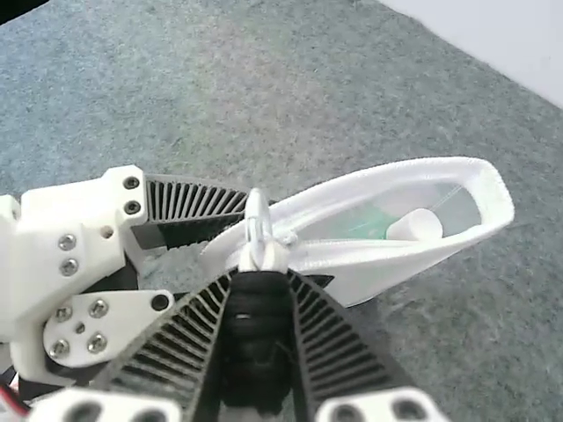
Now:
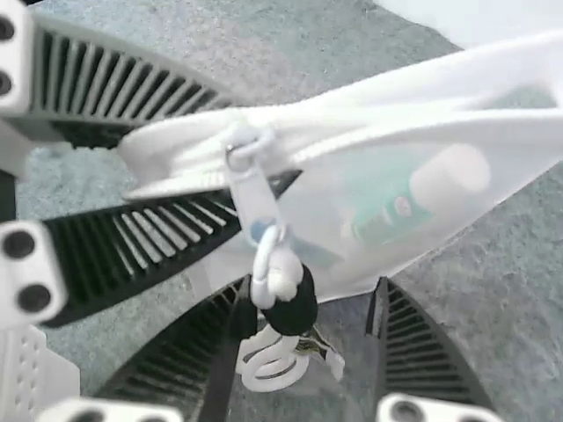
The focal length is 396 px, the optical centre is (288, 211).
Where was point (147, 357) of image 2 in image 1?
on the gripper
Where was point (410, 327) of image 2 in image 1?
on the gripper
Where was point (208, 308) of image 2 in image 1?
on the gripper
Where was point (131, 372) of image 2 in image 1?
on the gripper
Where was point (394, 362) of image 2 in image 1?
on the gripper
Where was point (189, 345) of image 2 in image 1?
on the gripper
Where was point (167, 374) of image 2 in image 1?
on the gripper
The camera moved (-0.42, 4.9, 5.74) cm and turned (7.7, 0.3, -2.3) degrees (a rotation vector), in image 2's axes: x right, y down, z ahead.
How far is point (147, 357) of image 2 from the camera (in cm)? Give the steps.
Match in image 1: it moves with the camera, so can't triangulate
Depth: about 8.9 cm
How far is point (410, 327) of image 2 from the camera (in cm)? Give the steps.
Match in image 1: it moves with the camera, so can't triangulate
Depth: about 10.9 cm
